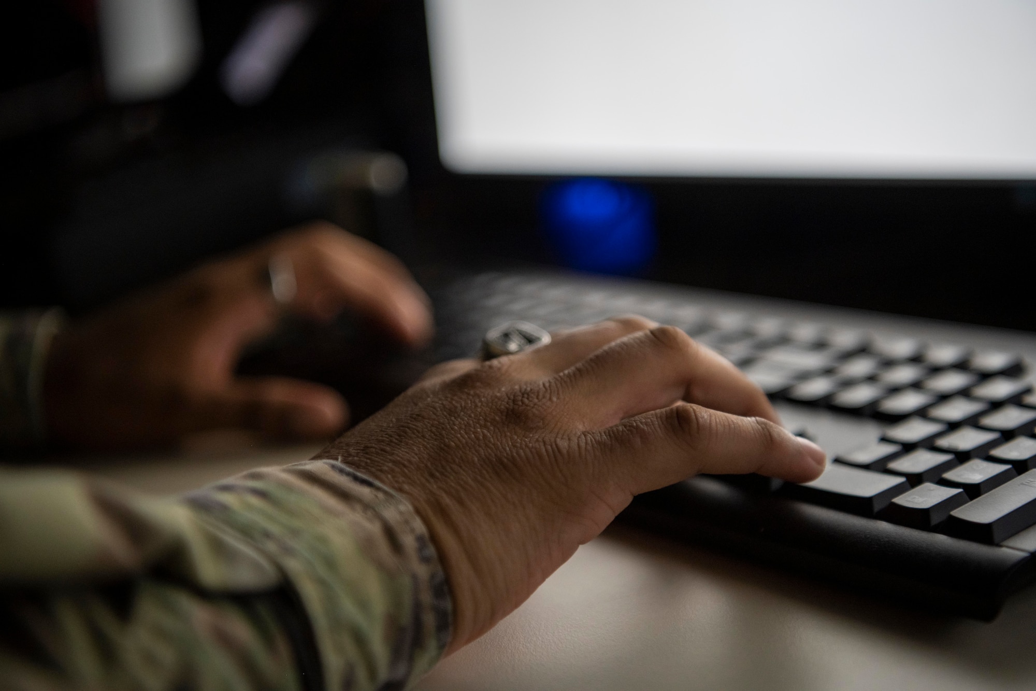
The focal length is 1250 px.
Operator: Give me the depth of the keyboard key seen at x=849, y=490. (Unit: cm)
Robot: I'd say 29.0 cm.
